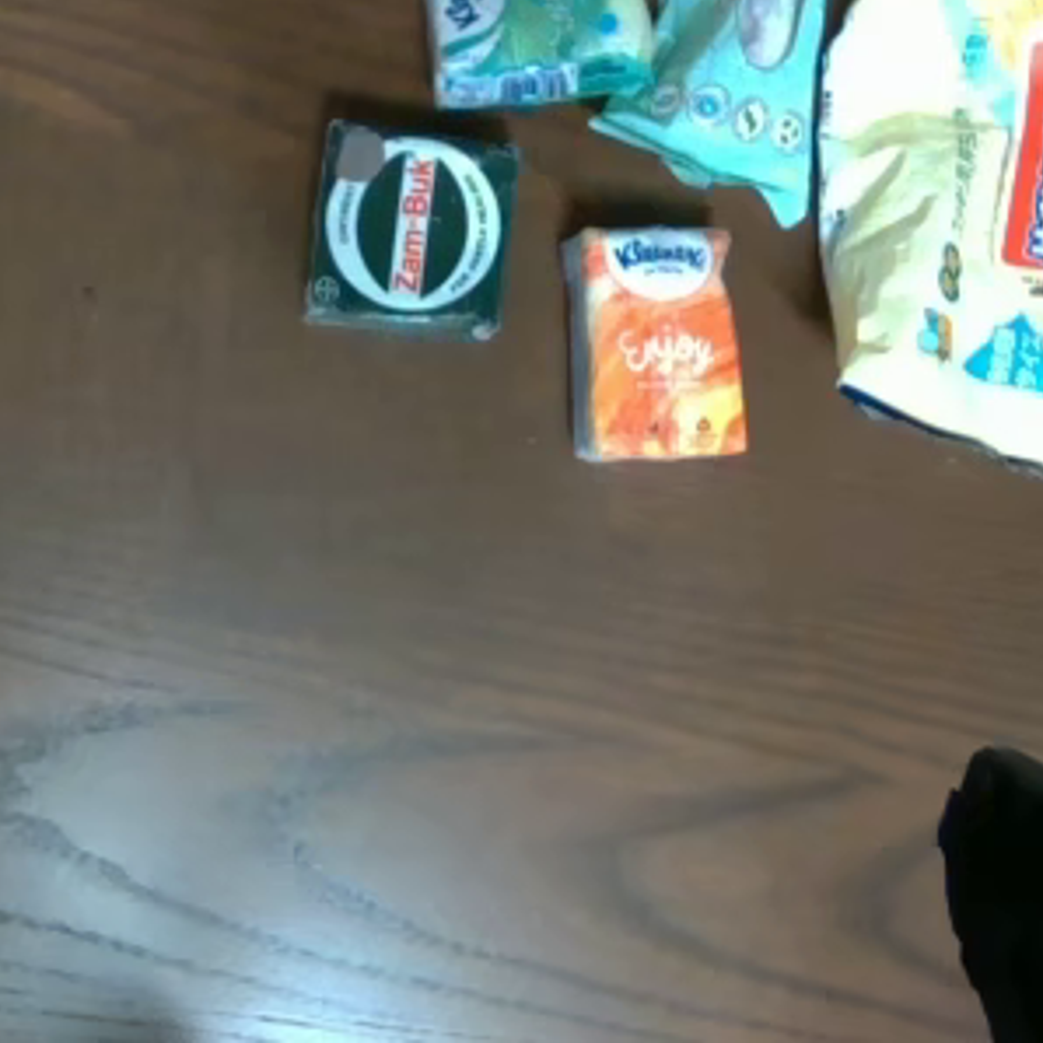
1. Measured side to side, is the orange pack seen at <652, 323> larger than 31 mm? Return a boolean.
true
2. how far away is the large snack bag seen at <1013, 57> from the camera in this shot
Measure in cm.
37.7
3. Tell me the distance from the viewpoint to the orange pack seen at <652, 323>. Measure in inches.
14.0
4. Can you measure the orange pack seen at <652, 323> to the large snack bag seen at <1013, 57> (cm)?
15.7
